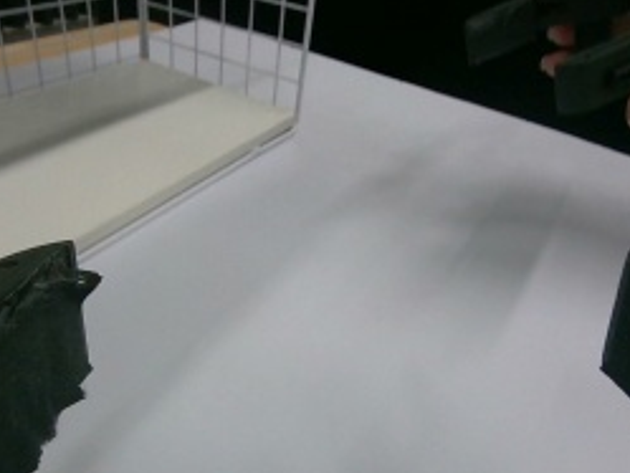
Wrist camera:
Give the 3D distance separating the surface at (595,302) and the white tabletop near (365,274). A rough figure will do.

About 13 cm, straight-line.

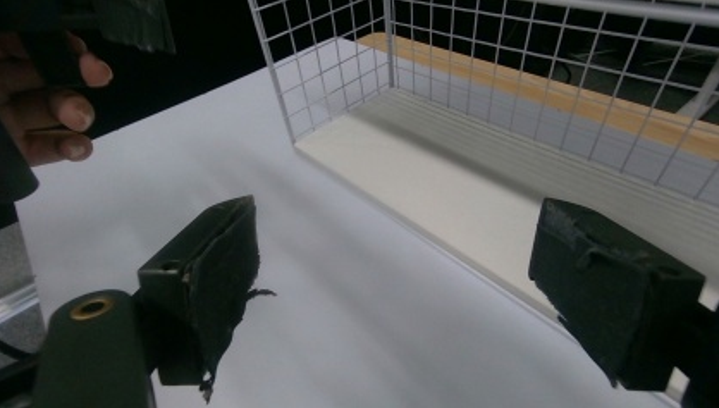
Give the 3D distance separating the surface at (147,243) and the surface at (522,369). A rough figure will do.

About 32 cm, straight-line.

